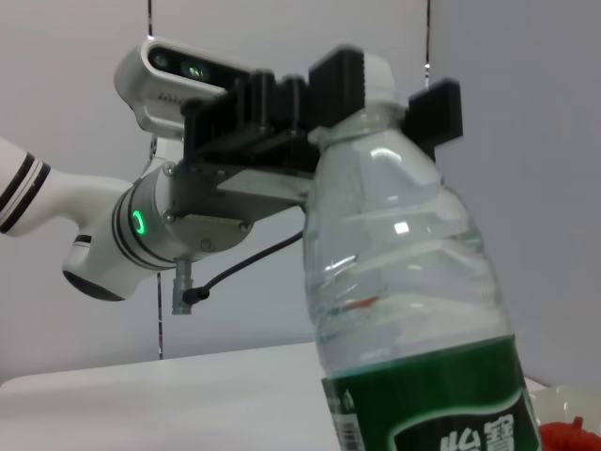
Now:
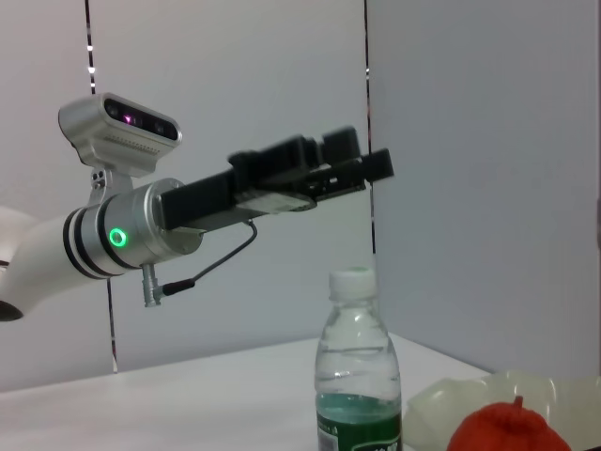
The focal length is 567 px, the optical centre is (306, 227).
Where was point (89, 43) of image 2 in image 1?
[150, 32]
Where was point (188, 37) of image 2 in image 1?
[247, 28]
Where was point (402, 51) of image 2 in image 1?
[465, 48]
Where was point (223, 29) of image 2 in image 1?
[283, 22]
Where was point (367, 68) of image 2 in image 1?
[427, 63]
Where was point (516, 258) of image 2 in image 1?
[578, 270]
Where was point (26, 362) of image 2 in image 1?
[76, 343]
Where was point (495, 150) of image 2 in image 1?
[561, 155]
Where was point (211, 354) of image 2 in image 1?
[255, 347]
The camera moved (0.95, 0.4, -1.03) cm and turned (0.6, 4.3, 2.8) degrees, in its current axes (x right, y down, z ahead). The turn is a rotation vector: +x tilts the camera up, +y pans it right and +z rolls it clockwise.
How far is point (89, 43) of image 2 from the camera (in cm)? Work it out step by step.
Same point in image 1: (150, 32)
Lens distortion: small
Corrected for the turn = (150, 32) rotated by (-0.6, -4.3, -2.8) degrees = (94, 43)
Parallax in x = 94 − 89 = 5 px, too small to triangulate
Depth by eye ≈ 75.0 cm
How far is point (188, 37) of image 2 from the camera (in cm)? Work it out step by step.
Same point in image 1: (247, 28)
Lens distortion: small
Corrected for the turn = (247, 28) rotated by (-0.6, -4.3, -2.8) degrees = (194, 37)
Parallax in x = 194 − 188 = 6 px, too small to triangulate
Depth by eye ≈ 79.4 cm
